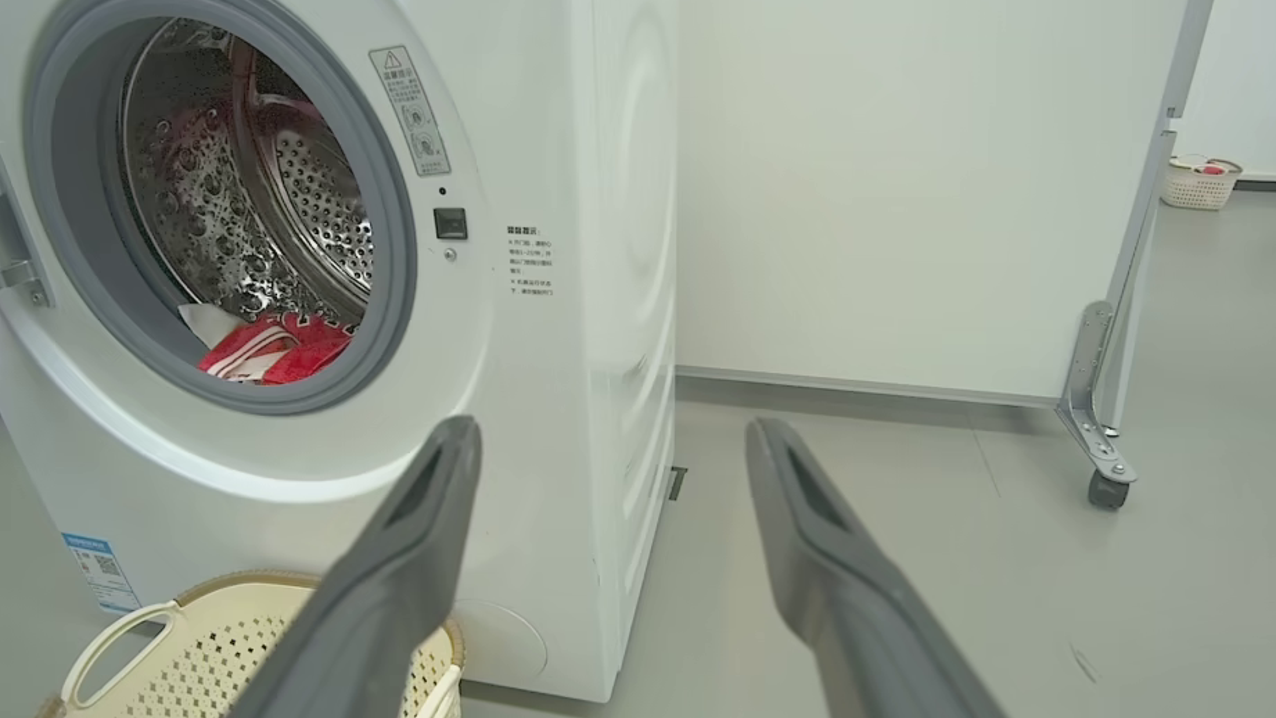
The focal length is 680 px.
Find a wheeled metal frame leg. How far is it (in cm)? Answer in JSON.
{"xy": [1107, 491], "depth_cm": 84.6}
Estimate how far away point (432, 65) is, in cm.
40.0
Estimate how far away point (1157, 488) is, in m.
0.887
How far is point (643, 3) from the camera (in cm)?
53.7
